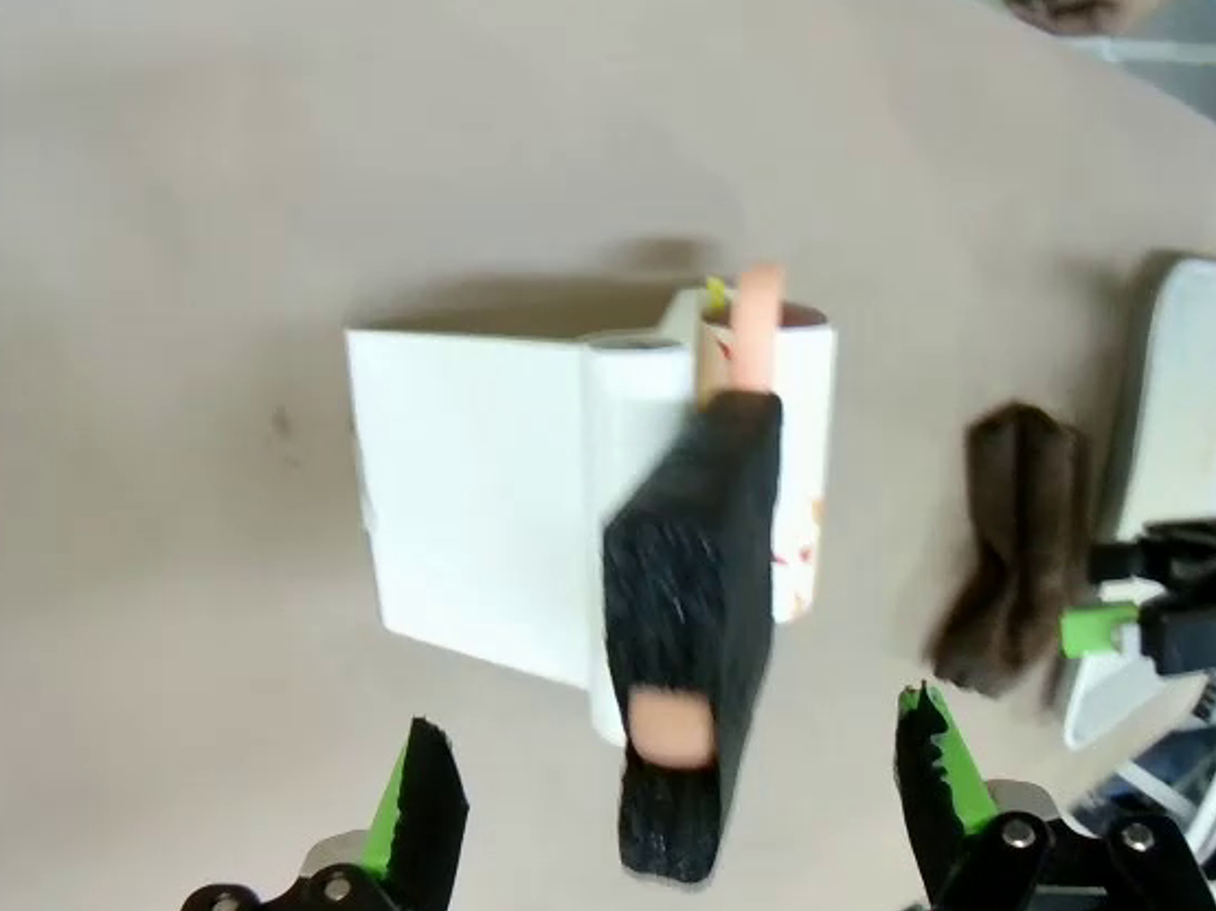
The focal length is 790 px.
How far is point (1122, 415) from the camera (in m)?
0.43
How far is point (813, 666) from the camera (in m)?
0.38
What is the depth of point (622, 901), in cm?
38.4
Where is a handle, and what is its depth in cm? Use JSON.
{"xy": [694, 615], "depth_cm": 12.7}
